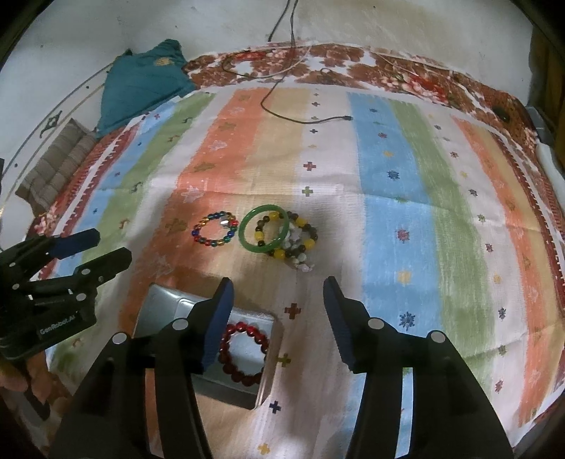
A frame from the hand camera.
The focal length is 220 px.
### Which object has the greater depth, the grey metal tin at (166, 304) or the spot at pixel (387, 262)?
The spot at pixel (387, 262).

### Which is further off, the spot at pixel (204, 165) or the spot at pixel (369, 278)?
The spot at pixel (204, 165).

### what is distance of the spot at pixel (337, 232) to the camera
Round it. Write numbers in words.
Twenty-eight centimetres.

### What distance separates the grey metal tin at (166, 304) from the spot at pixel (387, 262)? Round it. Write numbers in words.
Twenty-seven centimetres.

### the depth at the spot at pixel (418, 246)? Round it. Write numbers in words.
Twenty-six centimetres.

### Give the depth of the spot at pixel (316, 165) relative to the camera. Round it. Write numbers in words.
Thirty-four centimetres.

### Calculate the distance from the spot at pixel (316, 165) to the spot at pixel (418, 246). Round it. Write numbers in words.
Twenty centimetres.

